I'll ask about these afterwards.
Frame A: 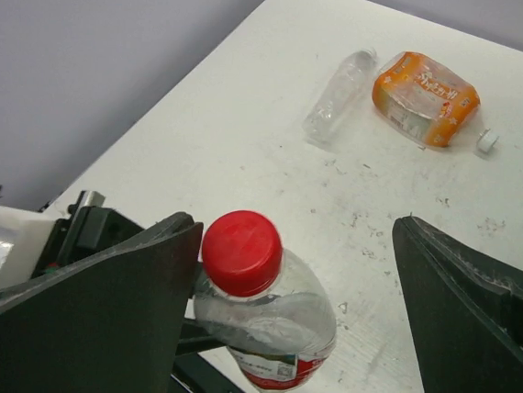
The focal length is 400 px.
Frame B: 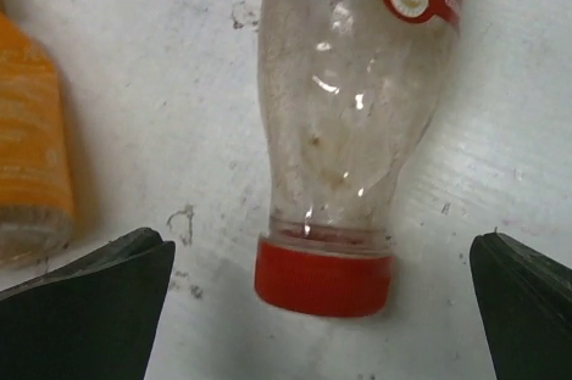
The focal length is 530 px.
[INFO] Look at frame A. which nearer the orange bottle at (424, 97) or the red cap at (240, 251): The red cap
